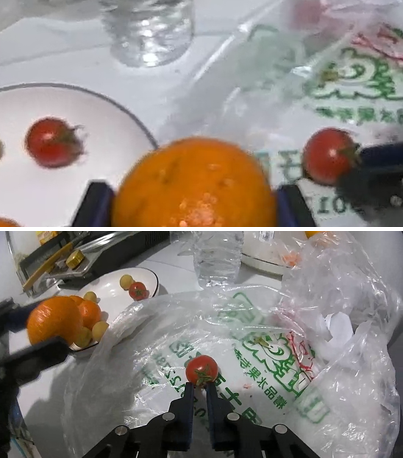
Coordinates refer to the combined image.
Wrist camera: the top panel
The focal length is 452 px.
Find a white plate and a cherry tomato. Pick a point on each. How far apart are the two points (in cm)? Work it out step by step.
White plate: at (18, 96), depth ≈ 25.6 cm
Cherry tomato: at (52, 142), depth ≈ 22.8 cm
Offset across the image ≈ 3.8 cm
Depth offset = 25.6 - 22.8 = 2.8 cm
Straight-line distance = √(offset across the image² + depth offset²) = √(3.8² + 2.8²) = 4.7 cm
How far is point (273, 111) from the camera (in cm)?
26.2
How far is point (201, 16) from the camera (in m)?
0.36
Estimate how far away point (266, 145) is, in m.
0.25
